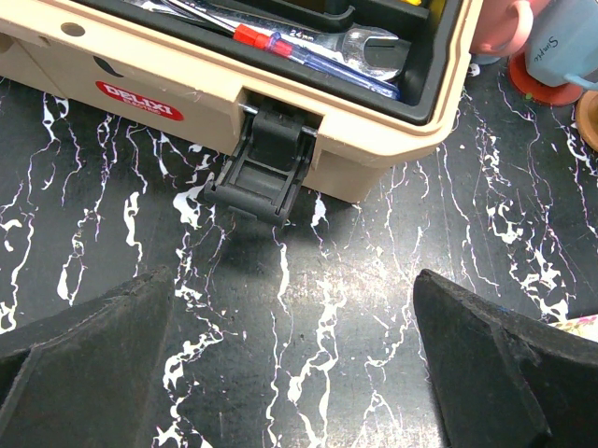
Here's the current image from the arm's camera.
> which way should the gripper go, right or left, to give the blue cup more room?
Left
> Right or left — which way should the gripper go to line up with the red coaster at (x=561, y=95)?
Right
